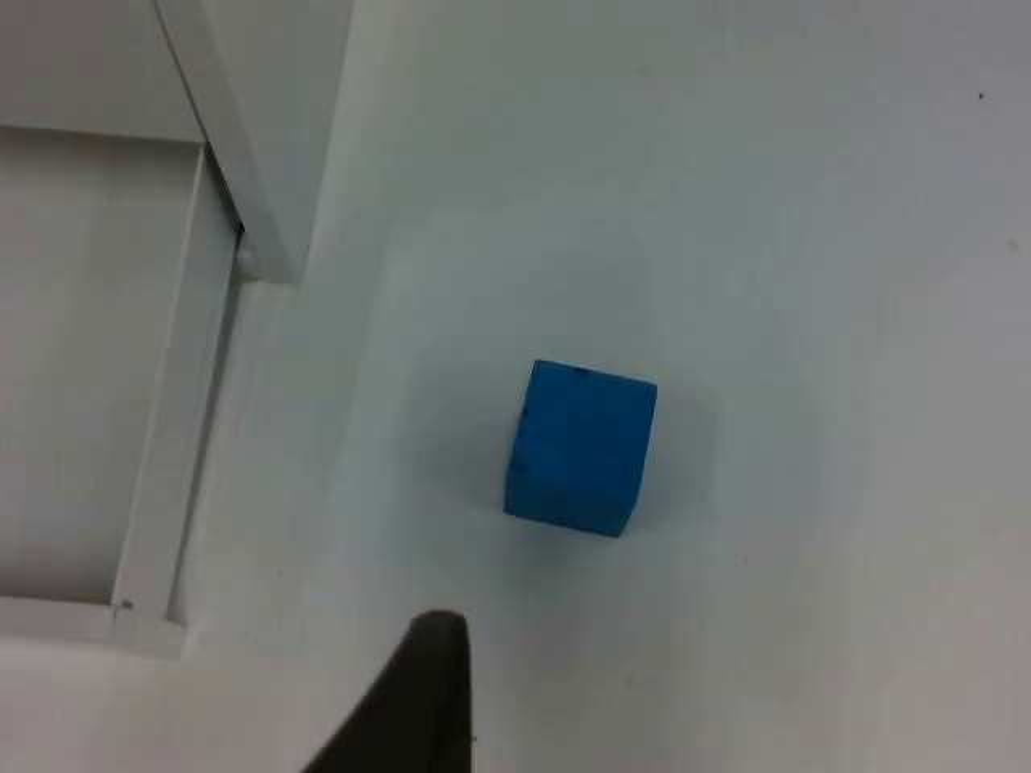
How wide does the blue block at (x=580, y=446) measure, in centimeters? My estimate is 5.0 centimeters.
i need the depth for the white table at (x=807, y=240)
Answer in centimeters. I'd say 47.9 centimeters.
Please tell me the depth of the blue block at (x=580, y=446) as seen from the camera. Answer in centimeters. Roughly 37.1 centimeters from the viewpoint.
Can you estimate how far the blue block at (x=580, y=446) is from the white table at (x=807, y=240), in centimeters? About 18.6 centimeters, straight-line.
